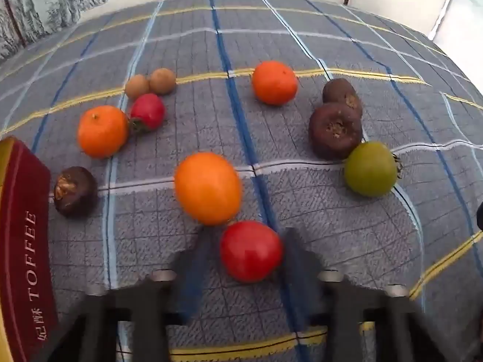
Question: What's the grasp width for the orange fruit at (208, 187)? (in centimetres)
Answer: 4cm wide.

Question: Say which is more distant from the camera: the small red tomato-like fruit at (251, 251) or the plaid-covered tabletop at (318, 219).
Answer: The plaid-covered tabletop is further.

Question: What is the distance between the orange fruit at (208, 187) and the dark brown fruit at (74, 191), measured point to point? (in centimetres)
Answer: It comes to 9cm.

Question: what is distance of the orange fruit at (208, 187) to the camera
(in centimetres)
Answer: It's roughly 11cm from the lens.

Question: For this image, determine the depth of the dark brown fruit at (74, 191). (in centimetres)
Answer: The camera is 11cm from the dark brown fruit at (74, 191).

